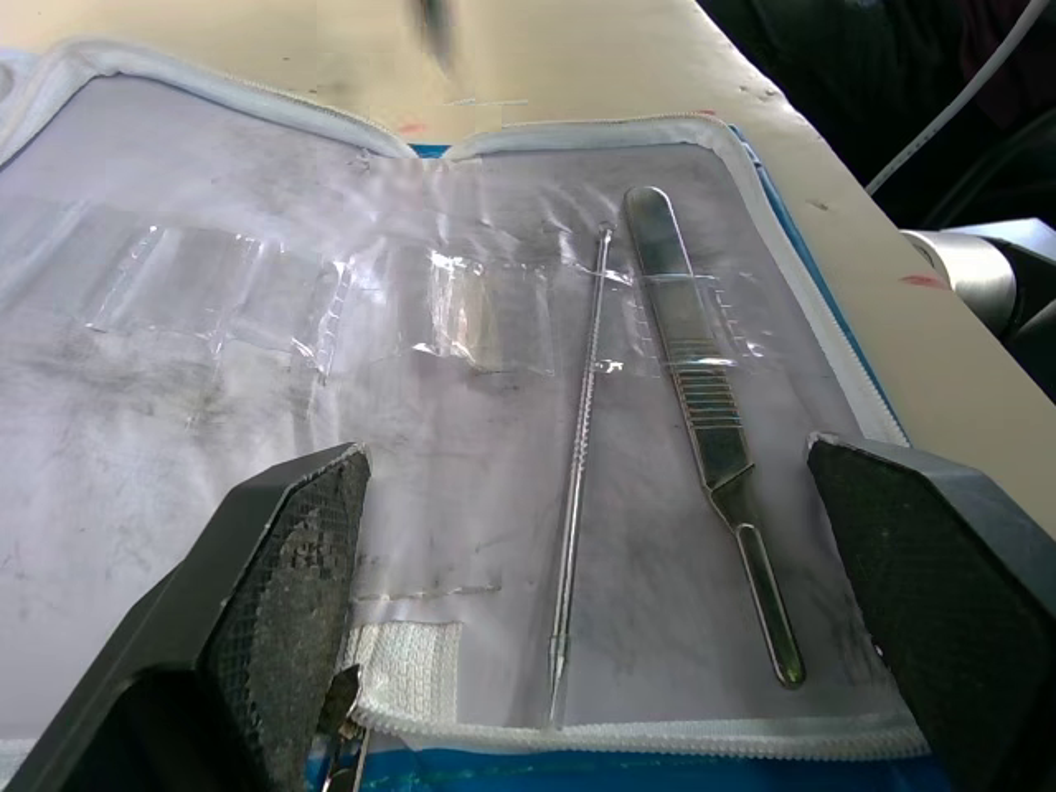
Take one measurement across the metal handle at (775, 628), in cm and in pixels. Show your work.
Physical span ≈ 2.2 cm
Endpoints: (742, 524), (795, 687)
Span in the image = sqrt((795 - 742)^2 + (687 - 524)^2) = 171 px
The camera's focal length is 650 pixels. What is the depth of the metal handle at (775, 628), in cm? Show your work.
Depth = focal length * physical span / span in the image = 650 * 2.2 / 171 = 8.4 cm
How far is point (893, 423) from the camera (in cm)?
10.8
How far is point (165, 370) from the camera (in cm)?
11.0
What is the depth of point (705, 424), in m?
0.105
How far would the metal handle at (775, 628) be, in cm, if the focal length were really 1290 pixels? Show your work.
Depth = focal length * physical span / span in the image = 1290 * 2.2 / 171 = 16.6 cm
